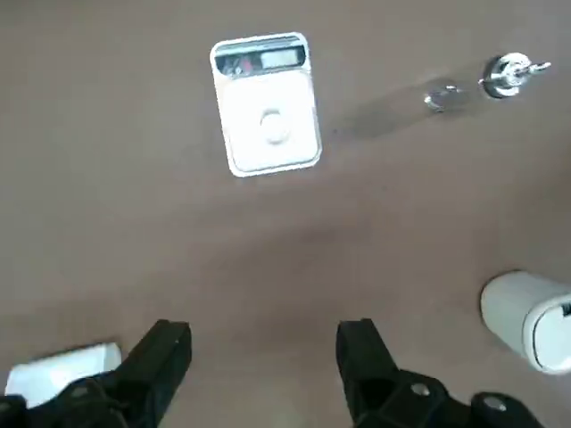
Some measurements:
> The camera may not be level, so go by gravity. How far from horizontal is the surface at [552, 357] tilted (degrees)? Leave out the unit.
2
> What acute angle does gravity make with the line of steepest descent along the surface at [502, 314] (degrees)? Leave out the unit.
6
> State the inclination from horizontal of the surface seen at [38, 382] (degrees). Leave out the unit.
10
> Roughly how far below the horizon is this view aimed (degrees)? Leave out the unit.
78
